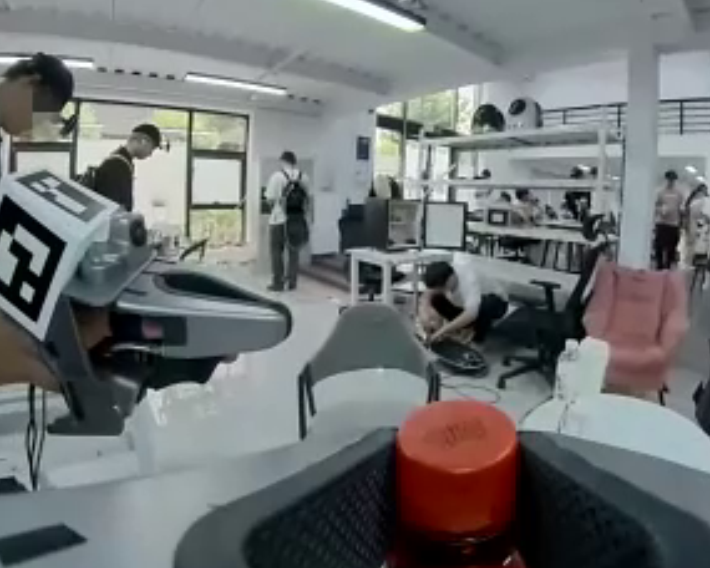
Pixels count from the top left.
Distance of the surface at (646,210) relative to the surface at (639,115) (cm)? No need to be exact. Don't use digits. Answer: Seventy-nine centimetres.
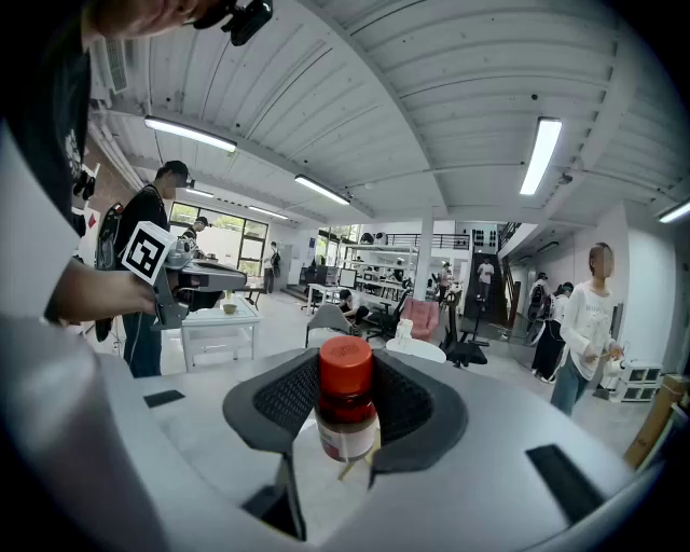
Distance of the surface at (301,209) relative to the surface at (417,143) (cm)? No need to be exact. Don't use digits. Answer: Three hundred ninety-four centimetres.
